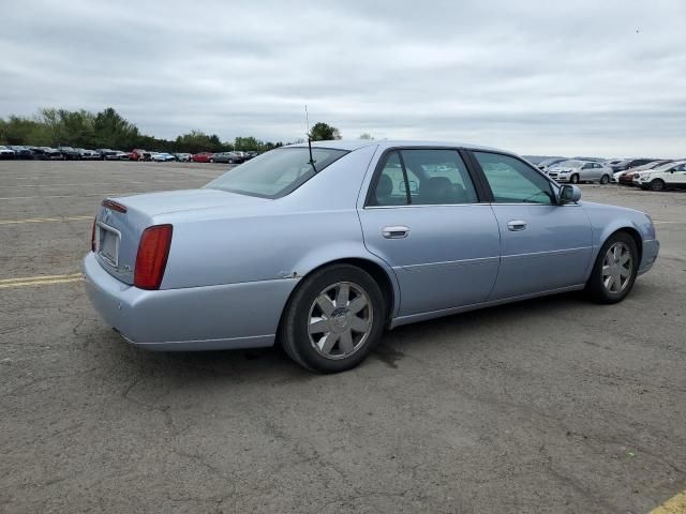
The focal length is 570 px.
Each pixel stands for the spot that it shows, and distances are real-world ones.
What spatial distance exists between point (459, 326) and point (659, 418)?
170cm

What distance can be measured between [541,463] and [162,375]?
222cm

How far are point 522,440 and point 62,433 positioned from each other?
225 cm

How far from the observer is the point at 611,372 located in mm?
3627

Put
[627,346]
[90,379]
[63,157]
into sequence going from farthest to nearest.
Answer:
[63,157]
[627,346]
[90,379]

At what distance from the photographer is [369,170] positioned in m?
3.76

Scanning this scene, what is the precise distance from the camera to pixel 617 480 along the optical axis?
8.09 ft

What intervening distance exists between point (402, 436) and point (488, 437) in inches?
16.7

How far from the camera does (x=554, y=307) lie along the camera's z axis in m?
5.06

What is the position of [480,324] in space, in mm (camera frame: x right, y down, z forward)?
(1099, 543, 4543)

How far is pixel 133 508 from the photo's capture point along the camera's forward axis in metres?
2.24

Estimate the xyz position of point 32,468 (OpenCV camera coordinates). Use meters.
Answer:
(-1.35, 0.92, 2.48)

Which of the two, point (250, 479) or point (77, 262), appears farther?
point (77, 262)

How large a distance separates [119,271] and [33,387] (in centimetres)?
82

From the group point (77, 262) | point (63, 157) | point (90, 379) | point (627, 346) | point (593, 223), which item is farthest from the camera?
point (63, 157)

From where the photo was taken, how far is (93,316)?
4.54 meters

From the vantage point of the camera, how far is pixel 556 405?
3158mm

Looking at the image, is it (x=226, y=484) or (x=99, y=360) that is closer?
(x=226, y=484)

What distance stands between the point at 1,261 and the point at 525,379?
598cm

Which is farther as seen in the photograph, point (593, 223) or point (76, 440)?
point (593, 223)

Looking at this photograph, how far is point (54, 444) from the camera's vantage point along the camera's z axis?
105 inches

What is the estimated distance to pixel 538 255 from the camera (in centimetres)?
445

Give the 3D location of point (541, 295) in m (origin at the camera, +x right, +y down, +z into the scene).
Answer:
(1.64, 0.31, 4.70)
